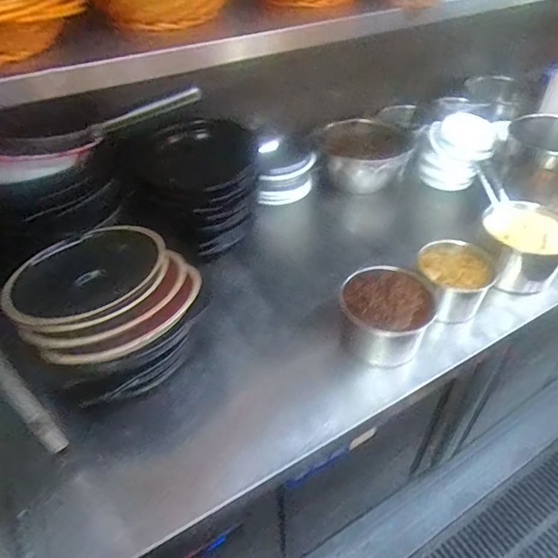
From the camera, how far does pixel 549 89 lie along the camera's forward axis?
1320 mm

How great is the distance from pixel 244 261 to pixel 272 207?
0.216 metres

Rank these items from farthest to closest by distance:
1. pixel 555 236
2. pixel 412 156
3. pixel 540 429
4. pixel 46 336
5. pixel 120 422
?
pixel 540 429 → pixel 412 156 → pixel 555 236 → pixel 120 422 → pixel 46 336

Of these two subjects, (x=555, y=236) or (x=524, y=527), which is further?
(x=524, y=527)

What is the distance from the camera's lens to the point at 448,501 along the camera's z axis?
139.9cm

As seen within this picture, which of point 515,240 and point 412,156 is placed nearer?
point 515,240

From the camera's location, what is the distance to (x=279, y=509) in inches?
35.09

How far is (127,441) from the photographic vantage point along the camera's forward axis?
80.9 cm

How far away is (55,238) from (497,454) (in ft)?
4.886

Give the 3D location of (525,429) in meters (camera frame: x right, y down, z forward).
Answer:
(0.849, 0.518, 1.516)

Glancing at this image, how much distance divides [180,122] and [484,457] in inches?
55.41

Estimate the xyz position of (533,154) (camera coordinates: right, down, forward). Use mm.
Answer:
(616, -302, 1065)

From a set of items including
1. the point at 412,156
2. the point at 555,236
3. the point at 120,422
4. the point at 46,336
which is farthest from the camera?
the point at 412,156

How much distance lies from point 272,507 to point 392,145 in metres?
1.075

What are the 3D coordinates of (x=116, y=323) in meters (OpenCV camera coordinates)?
(-0.252, 0.068, 0.683)

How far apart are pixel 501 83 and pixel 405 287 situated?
1.079 metres

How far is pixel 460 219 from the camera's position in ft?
4.098

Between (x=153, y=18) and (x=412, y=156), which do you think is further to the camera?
(x=412, y=156)

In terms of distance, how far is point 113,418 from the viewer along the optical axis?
772 mm

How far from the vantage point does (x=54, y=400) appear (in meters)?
0.707

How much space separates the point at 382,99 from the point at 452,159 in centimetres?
35.7

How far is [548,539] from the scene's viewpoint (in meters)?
1.334

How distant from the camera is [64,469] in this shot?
73.9 centimetres
